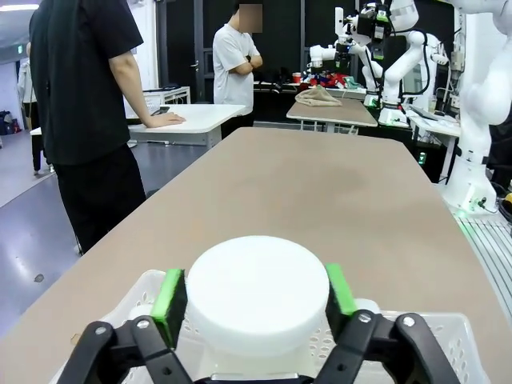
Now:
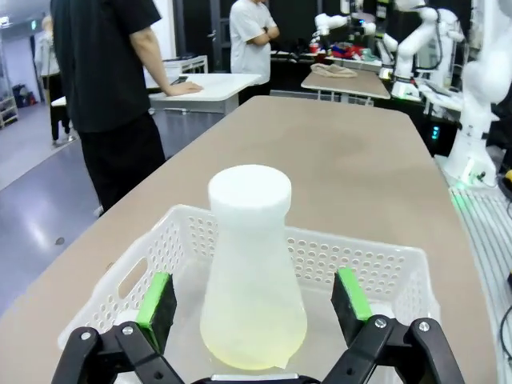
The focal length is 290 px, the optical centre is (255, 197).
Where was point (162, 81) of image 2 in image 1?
[142, 111]
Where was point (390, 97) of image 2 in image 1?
[378, 124]
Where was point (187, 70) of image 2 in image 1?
[170, 101]
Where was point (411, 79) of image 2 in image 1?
[398, 105]
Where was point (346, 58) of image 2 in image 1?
[329, 87]
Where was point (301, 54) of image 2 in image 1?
[283, 83]
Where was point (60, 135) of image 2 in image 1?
[42, 165]
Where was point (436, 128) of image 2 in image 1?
[422, 153]
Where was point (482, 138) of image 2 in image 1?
[483, 162]
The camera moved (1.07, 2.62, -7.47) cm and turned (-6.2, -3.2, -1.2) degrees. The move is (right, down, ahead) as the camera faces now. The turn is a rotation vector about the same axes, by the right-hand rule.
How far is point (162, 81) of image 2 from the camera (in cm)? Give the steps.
Match in image 1: (142, 111)
Lens distortion: too large to triangulate
Estimated depth ~ 109.3 cm
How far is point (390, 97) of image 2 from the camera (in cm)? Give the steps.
Match in image 1: (378, 124)
Lens distortion: too large to triangulate
Estimated depth ~ 172.5 cm
